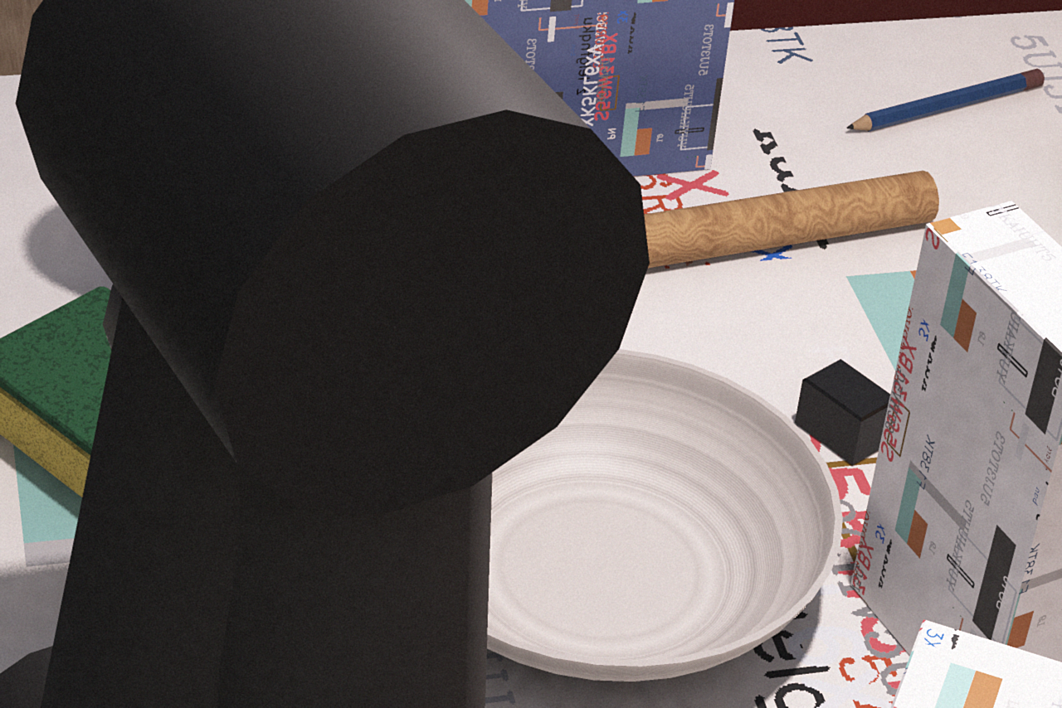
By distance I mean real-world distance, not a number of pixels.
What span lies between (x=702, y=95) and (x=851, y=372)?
19.2cm

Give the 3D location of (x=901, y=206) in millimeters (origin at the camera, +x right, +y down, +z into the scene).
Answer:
(176, -70, 1205)

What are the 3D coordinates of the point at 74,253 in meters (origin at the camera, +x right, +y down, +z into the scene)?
(-0.209, -0.046, 1.162)

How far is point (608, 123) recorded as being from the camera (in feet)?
3.987

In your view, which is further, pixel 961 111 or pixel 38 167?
pixel 961 111

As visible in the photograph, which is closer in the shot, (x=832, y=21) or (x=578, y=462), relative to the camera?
(x=578, y=462)

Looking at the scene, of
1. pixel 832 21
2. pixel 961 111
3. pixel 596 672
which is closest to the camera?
pixel 596 672

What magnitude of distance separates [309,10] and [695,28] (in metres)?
0.711

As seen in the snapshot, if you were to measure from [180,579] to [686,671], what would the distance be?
397 millimetres

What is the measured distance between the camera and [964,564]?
946 millimetres

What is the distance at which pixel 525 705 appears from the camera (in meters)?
0.964

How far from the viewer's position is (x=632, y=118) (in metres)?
1.217

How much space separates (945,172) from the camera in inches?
49.72

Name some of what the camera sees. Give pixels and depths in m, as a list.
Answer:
- pencil (949,100): 1.300 m

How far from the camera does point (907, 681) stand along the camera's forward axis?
722 mm

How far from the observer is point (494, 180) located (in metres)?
0.485

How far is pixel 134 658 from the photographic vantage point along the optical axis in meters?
0.596

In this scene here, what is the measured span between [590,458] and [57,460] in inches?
8.65
